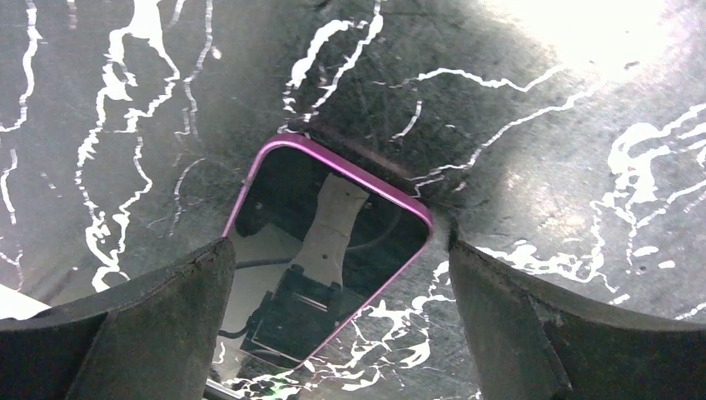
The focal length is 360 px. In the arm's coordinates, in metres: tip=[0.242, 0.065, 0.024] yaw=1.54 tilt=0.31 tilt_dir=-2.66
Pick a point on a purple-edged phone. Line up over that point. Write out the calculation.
Purple-edged phone: pixel (327, 231)
Spot straight below the gripper: (341, 244)
Offset right in the picture ≈ -0.005 m
Offset up in the picture ≈ 0.007 m
Picture right, in the arm's axes = (cos(yaw), sin(yaw)) = (cos(1.54), sin(1.54)) = (0.031, 1.000)
Picture up, in the arm's axes = (-sin(yaw), cos(yaw)) = (-1.000, 0.031)
Move = offset right × picture right + offset up × picture up = -0.005 × (0.031, 1.000) + 0.007 × (-1.000, 0.031) = (-0.007, -0.005) m
New position = tip + move = (0.242, 0.065) + (-0.007, -0.005) = (0.235, 0.060) m
Distance to move = √((-0.007)² + (-0.005)²) = 0.009 m
Lined up already (within 0.02 m)? 0.009 < 0.02, so yes
